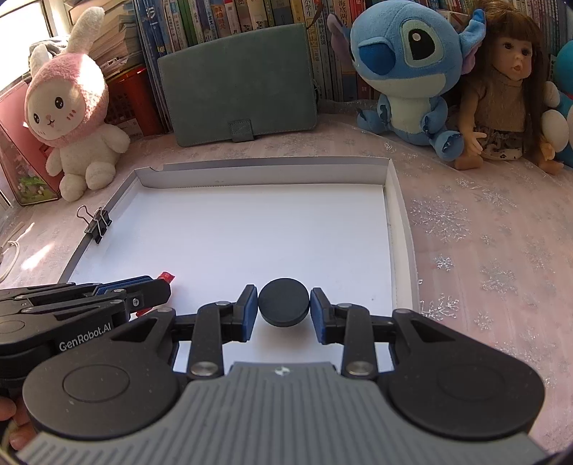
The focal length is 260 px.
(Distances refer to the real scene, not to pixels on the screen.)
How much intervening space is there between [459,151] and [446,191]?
53 mm

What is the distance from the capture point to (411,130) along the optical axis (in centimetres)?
28.1

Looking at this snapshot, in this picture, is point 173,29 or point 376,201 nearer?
point 376,201

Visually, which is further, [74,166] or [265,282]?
[74,166]

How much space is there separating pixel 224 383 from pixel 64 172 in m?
0.482

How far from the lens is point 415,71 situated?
214mm

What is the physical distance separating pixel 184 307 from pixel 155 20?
0.409 meters

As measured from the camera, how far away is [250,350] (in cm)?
16.8

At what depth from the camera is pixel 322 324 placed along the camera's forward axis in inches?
3.83

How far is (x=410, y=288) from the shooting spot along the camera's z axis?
0.151 m

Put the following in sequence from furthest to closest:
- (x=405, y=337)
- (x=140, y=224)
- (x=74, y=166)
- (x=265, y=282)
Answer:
(x=74, y=166) > (x=140, y=224) > (x=265, y=282) > (x=405, y=337)

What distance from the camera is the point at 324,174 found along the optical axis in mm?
257

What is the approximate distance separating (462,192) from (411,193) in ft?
0.206

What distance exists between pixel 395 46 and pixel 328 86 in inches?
7.61

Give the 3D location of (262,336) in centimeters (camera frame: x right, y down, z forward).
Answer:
(-1.4, 7.5, 17.4)

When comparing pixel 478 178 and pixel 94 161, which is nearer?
pixel 478 178

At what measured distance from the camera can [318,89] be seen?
392mm

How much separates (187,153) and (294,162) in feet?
0.629

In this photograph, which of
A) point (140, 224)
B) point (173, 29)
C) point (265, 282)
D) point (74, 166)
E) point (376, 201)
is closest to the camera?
point (265, 282)

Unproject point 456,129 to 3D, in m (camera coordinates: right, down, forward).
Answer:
(0.209, -0.119, 0.258)

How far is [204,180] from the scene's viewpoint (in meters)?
0.288

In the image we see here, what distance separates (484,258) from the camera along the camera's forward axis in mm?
184

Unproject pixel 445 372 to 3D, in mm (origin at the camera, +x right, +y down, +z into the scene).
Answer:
(39, 35, 48)
